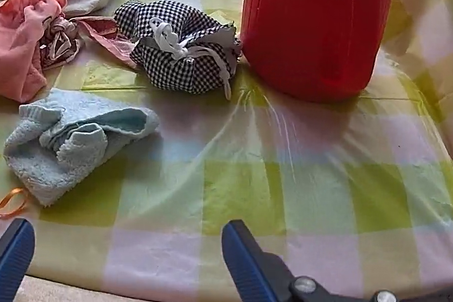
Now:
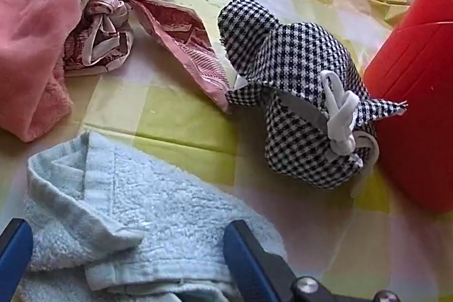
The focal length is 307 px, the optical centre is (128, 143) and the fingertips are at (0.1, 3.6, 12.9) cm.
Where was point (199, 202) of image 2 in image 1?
[102, 105]
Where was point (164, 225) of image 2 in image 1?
[75, 109]
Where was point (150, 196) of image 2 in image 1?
[72, 102]
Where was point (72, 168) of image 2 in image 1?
[39, 103]
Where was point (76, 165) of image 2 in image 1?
[42, 102]
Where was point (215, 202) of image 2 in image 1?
[113, 105]
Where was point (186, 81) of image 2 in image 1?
[112, 58]
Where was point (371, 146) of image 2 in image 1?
[212, 55]
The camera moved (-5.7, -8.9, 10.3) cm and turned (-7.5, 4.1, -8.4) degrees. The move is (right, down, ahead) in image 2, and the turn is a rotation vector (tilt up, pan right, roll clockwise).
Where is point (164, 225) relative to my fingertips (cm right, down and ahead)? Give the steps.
Match in image 1: (75, 109)
Lens distortion: small
Corrected for the turn = (75, 109) rotated by (7.5, -4.1, 8.4) degrees = (59, 57)
Parallax in y = 57 - 225 = -168 px
Pixels from centre = 57 - 143 = -86 px
Depth = (focal length × move down - pixels from centre × move ahead) / parallax = (307 × (-8.9) - (-86) × 10.3) / (-168) = (-2732.3 - (-885.8)) / (-168) = -1846.5 / (-168) = 11.0 cm
Right of the camera = (x - centre x) × depth / focal length = (164 - 128) × 11.0 / 307 = 1.3 cm
Down from the camera = (y - centre y) × depth / focal length = (225 - 143) × 11.0 / 307 = 2.9 cm
Offset = (right, down, depth) - fingertips = (1.3, 2.9, 11.0) - (0.1, 3.6, 12.9) = (1.2, -0.7, -1.9) cm
If I closed now, would that point be between the fingertips? maybe
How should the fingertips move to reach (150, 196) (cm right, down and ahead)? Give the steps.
Match in image 1: (72, 102)
Lens distortion: small
Corrected for the turn = (72, 102) rotated by (7.5, -4.1, 8.4) degrees = (57, 49)
Parallax in y = 49 - 196 = -147 px
Pixels from centre = 49 - 143 = -94 px
Depth = (focal length × move down - pixels from centre × move ahead) / parallax = (307 × (-8.9) - (-94) × 10.3) / (-147) = (-2732.3 - (-968.2)) / (-147) = -1764.1 / (-147) = 12.0 cm
Right of the camera = (x - centre x) × depth / focal length = (150 - 128) × 12.0 / 307 = 0.9 cm
Down from the camera = (y - centre y) × depth / focal length = (196 - 143) × 12.0 / 307 = 2.1 cm
Offset = (right, down, depth) - fingertips = (0.9, 2.1, 12.0) - (0.1, 3.6, 12.9) = (0.8, -1.5, -0.9) cm
If I closed now, would that point be between the fingertips? maybe
